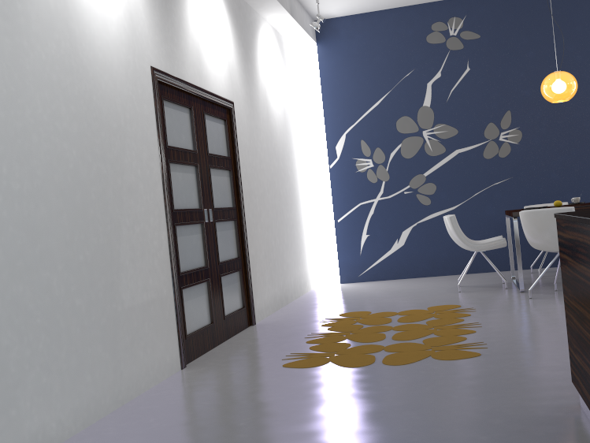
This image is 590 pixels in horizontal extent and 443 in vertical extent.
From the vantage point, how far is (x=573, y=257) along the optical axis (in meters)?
2.74

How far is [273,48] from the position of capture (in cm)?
816

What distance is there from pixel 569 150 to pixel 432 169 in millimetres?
1677

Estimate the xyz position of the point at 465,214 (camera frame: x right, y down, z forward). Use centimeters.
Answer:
(218, -9, 886)

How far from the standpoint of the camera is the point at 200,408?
3683mm

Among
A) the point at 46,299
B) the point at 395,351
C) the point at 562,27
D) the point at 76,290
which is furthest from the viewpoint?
the point at 562,27

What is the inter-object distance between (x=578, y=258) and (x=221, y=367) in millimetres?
2711

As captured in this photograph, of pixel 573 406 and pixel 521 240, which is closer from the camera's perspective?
pixel 573 406

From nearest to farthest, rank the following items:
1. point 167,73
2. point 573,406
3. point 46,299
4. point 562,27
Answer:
point 573,406 → point 46,299 → point 167,73 → point 562,27

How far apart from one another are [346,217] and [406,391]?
5.69 metres

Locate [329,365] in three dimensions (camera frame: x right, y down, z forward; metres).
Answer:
(0.22, 0.91, 4.40)

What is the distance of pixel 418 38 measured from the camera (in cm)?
894

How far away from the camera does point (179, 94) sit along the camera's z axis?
5227 mm

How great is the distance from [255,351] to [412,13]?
5.58 metres

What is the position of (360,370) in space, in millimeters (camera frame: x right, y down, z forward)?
(392, 890, 4185)

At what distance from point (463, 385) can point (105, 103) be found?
8.31 feet

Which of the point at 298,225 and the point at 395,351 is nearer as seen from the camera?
the point at 395,351

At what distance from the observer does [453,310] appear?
6078mm

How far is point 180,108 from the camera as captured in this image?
528 centimetres

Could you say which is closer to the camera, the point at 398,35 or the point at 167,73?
the point at 167,73

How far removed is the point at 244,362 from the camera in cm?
475

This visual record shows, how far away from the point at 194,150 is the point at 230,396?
2.21 metres

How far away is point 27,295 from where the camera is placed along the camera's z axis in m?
3.17
